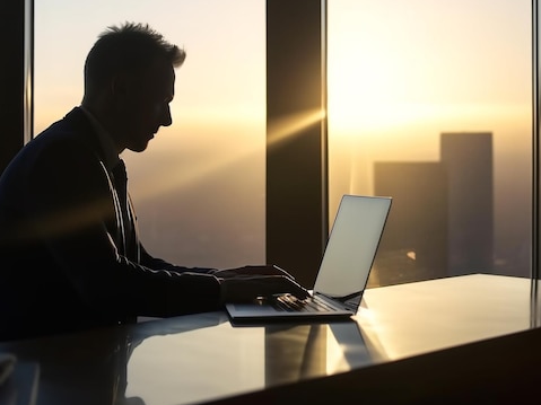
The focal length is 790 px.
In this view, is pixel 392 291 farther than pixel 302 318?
Yes

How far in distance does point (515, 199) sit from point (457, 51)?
0.74m

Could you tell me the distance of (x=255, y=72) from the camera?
2.85m

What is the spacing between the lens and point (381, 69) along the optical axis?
303 cm

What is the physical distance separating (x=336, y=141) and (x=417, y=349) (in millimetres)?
1685

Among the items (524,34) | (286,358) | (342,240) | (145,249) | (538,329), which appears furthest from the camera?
(524,34)

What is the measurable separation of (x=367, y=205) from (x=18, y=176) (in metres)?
0.79

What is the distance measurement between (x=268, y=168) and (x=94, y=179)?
1185mm

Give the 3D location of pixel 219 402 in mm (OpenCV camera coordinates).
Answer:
(-65, 255, 1007)

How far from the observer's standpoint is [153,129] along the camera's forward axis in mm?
2034

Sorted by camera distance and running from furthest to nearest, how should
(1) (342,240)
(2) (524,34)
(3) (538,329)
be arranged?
(2) (524,34)
(1) (342,240)
(3) (538,329)

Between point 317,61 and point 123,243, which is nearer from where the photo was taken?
point 123,243

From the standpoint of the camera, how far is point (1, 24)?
7.99 ft

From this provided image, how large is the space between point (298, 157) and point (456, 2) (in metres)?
0.98

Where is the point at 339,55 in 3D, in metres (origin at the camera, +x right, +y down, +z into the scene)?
(0.26, -0.55, 2.95)

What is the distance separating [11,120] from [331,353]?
5.09 feet

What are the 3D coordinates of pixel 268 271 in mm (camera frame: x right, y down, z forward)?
(-6, 175, 2002)

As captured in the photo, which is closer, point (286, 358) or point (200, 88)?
point (286, 358)

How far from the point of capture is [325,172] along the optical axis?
2933mm

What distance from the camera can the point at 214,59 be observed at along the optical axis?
2783mm

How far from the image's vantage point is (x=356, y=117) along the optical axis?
9.79ft

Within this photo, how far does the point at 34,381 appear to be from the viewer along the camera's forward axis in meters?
1.06

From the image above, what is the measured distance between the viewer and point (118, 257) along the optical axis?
5.45 ft
